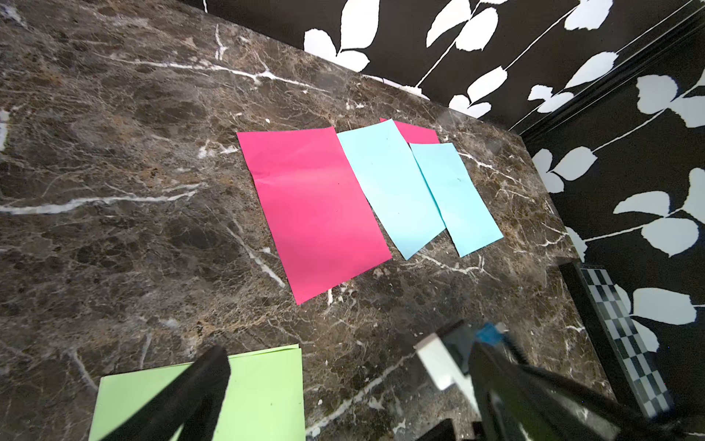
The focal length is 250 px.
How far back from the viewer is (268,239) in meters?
0.28

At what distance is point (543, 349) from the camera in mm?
413

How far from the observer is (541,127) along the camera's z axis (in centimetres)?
76.7

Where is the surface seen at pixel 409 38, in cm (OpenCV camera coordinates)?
(12.6, -32.2, 48.5)

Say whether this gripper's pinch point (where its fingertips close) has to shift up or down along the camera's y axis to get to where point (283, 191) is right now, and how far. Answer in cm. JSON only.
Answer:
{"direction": "up", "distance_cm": 7.7}

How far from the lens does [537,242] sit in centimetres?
54.7

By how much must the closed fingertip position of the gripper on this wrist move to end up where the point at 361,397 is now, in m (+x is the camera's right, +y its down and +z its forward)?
(0.015, 0.125, 0.157)

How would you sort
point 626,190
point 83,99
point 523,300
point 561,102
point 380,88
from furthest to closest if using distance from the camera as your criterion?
point 561,102 → point 626,190 → point 380,88 → point 523,300 → point 83,99

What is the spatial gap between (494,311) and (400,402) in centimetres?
22.4

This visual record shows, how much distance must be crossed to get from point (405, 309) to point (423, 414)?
0.340 ft

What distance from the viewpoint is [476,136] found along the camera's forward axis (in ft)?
2.04

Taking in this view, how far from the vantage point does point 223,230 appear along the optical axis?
0.26 metres

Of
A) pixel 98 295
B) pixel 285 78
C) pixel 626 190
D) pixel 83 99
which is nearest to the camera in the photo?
pixel 98 295

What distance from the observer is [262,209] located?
28.6 cm

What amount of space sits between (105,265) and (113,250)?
1.3cm

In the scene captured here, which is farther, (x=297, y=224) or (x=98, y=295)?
(x=297, y=224)

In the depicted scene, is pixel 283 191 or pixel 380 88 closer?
pixel 283 191

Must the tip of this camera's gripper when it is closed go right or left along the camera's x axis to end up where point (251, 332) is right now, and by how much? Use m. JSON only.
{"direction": "left", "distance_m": 0.089}

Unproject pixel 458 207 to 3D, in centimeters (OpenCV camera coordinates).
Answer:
(20.9, -1.2, 45.9)

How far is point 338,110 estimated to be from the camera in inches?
16.44

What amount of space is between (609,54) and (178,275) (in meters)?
0.95

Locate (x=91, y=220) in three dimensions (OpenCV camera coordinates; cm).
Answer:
(-21.9, 0.5, 21.1)

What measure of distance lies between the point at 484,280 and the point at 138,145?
19.88 inches

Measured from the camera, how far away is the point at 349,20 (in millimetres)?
441

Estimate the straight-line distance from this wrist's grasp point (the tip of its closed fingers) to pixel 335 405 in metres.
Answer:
0.19

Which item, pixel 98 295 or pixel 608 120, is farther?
pixel 608 120
